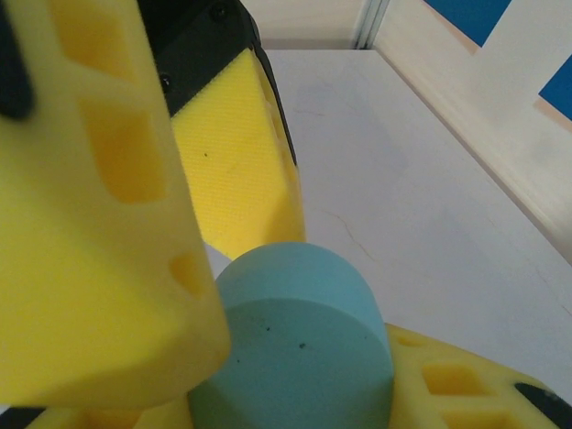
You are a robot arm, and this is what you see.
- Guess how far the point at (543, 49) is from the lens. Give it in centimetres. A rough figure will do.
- approx. 49 centimetres
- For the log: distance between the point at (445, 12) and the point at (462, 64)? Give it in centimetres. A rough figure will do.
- approx. 10 centimetres
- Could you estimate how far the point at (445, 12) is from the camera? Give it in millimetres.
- approx. 620 millimetres
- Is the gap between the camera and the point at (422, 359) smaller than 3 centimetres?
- nope
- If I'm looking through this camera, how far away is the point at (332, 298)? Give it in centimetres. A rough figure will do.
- approx. 6 centimetres
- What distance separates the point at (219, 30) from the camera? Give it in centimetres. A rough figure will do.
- approx. 9 centimetres
